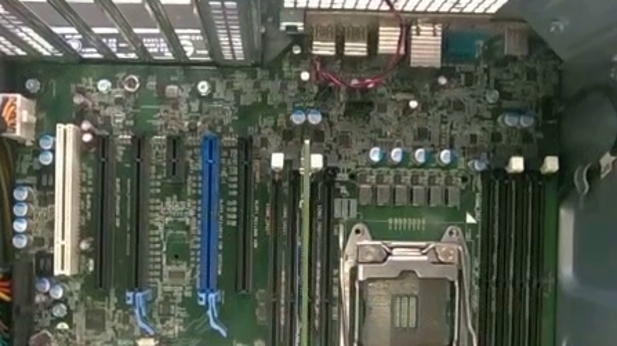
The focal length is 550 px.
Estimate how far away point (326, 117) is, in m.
0.321
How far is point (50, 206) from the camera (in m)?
0.318
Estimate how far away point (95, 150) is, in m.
0.316
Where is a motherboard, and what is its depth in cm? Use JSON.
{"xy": [256, 243], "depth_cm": 32.1}
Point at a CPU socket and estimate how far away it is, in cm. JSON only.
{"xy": [406, 310], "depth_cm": 32.0}
